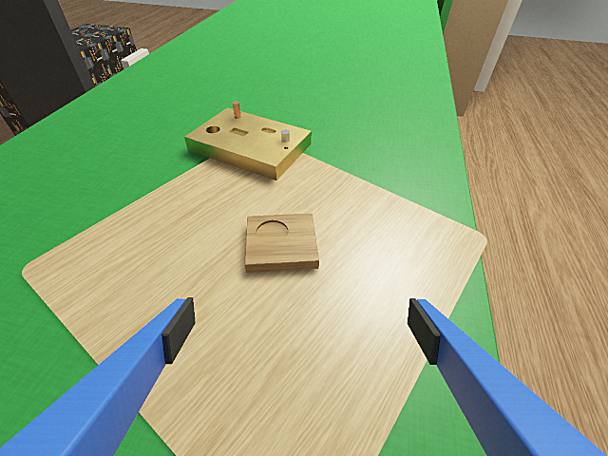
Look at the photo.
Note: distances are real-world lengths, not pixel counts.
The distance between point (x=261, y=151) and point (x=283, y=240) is 138 mm.
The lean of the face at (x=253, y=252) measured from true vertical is 90°.
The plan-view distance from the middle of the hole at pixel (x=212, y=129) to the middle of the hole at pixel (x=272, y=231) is 192 mm.
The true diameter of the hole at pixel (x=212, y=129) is 18 mm.
